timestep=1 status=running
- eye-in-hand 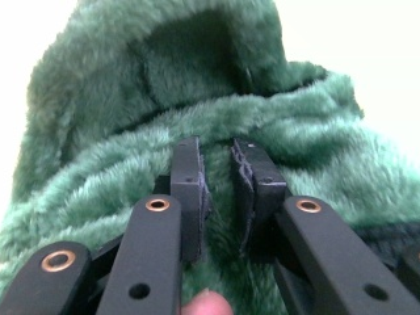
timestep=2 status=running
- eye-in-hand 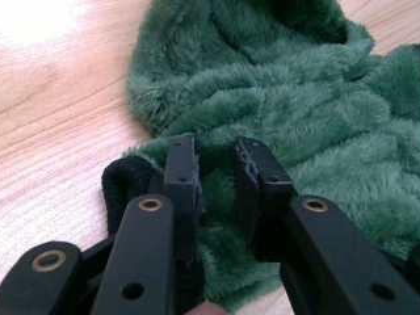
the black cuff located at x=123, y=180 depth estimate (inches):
3.4
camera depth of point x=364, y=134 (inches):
5.0
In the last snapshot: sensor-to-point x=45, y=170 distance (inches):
3.7
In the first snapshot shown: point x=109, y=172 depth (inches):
3.6
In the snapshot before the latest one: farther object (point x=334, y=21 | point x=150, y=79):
point x=334, y=21
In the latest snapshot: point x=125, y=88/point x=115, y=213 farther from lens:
point x=125, y=88
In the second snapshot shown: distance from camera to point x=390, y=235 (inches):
4.2
